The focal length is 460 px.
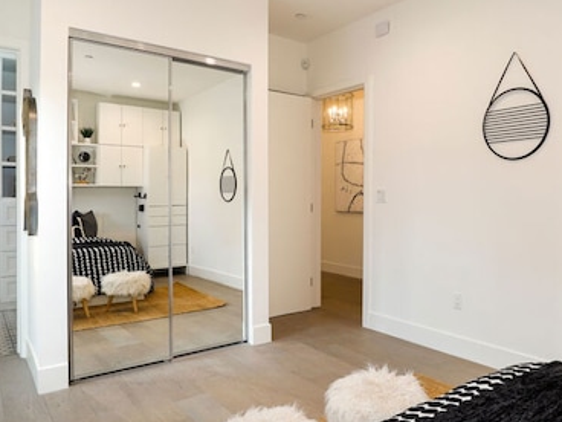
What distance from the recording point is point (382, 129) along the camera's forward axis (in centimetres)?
405

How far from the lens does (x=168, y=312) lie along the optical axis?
3583 millimetres

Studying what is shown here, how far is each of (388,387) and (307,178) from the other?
316 centimetres

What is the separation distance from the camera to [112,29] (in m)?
3.21

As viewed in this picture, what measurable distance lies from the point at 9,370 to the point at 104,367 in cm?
68

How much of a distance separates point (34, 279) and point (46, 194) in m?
0.54

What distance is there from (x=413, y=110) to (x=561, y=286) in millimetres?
1788

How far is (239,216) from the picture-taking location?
3.84m

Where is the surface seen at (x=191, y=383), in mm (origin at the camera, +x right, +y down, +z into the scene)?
(-555, 1105, 3113)

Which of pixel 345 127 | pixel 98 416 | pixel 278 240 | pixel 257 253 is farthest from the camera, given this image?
pixel 345 127

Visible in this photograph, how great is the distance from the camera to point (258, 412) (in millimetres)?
1738

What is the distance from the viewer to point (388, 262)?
404 cm

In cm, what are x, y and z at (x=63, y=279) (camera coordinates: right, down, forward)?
(-135, 43, 314)

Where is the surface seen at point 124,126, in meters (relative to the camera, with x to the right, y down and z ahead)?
(-1.07, -0.60, 3.39)

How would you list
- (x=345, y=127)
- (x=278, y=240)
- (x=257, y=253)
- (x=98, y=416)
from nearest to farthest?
(x=98, y=416)
(x=257, y=253)
(x=278, y=240)
(x=345, y=127)

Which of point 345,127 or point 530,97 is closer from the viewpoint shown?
point 530,97

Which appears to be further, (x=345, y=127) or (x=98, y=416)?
(x=345, y=127)

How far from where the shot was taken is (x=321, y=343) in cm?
382

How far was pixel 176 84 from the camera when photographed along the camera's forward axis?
11.5 ft

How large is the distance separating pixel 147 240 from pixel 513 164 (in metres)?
2.67

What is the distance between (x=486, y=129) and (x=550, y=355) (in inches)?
62.8

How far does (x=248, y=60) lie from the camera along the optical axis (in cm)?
375

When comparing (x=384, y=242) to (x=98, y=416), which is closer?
(x=98, y=416)
